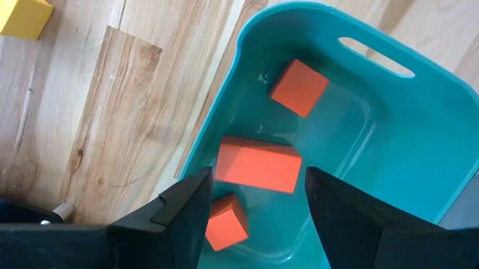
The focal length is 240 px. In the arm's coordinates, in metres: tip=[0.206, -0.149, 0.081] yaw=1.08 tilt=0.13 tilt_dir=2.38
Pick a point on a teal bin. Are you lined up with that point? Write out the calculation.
Teal bin: at (386, 134)
Spot straight below the gripper: (251, 138)
Offset right in the image ≈ 0.107 m
Offset up in the image ≈ 0.002 m
Image right, in the arm's axes = (cos(yaw), sin(yaw)) = (cos(1.08), sin(1.08)) = (0.471, 0.882)
Image up, in the arm's axes = (-sin(yaw), cos(yaw)) = (-0.882, 0.471)
Move = offset right · image right + offset up · image up = 0.107 · (0.471, 0.882) + 0.002 · (-0.882, 0.471) = (0.049, 0.095) m
Goal = tip + move = (0.206, -0.149) + (0.049, 0.095) = (0.255, -0.054) m
Length of the move = √(0.049² + 0.095²) = 0.107 m
Lined up (within 0.02 m)? 0.107 ≥ 0.02, so no
